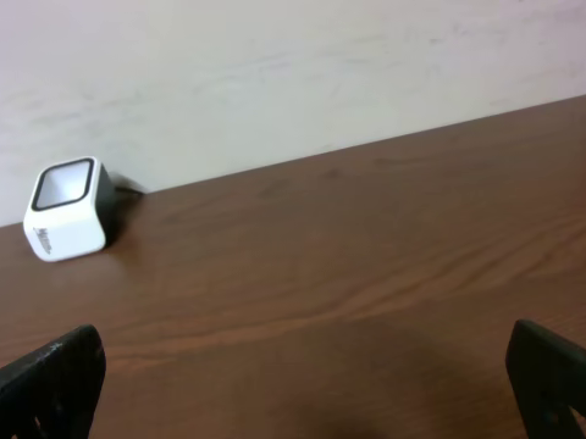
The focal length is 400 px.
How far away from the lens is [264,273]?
1.235 ft

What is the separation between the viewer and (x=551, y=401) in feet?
0.27

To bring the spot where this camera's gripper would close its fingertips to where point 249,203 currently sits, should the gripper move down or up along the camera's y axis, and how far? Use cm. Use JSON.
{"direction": "up", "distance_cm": 5.5}

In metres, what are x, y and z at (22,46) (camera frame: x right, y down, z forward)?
(-0.328, -0.210, 0.481)

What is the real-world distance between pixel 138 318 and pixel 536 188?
1.346ft

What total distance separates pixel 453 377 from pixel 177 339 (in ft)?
0.70

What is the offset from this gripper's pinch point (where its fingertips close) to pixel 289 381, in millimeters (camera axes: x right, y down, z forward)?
(-4, 77, 178)

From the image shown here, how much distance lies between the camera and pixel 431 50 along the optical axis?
51.8 cm

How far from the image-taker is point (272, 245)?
41.2 cm

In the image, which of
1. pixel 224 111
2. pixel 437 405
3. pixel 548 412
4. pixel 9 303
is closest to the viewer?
pixel 548 412

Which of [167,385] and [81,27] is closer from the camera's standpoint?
[167,385]

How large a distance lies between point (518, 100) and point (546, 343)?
0.59 meters

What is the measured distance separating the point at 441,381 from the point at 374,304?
0.263ft

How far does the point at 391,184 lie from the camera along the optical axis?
46.5 centimetres

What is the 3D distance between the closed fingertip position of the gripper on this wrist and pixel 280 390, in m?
0.19

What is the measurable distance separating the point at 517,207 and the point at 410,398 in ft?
0.77

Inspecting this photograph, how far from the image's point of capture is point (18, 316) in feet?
1.31

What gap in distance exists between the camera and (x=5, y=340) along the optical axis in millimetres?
374

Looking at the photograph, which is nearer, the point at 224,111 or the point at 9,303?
the point at 9,303

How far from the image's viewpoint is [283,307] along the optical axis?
1.093 ft

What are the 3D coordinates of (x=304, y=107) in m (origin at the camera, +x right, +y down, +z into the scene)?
(0.016, -0.153, 0.542)

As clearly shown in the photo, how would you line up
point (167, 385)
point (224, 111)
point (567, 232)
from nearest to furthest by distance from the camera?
1. point (167, 385)
2. point (567, 232)
3. point (224, 111)

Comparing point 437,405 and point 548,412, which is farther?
point 437,405

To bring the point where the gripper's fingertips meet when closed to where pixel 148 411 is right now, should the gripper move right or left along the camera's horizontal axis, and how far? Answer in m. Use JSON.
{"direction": "left", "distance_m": 0.102}

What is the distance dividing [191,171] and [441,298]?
40.0 cm

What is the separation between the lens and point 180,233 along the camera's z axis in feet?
1.54

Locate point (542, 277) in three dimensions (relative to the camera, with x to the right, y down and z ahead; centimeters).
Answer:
(19.3, 4.5, 30.0)
